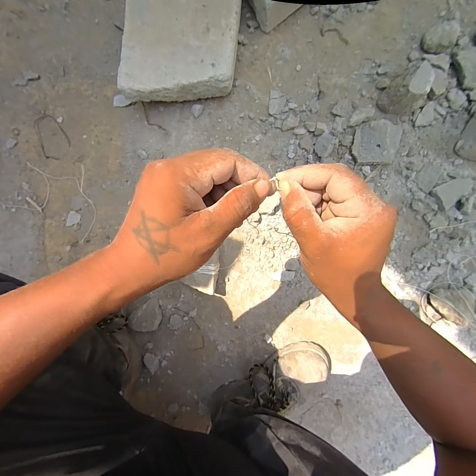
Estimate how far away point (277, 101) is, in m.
0.492
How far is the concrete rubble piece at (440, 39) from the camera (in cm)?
47.3
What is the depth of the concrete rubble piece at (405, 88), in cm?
45.4
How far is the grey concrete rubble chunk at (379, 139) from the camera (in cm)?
47.7
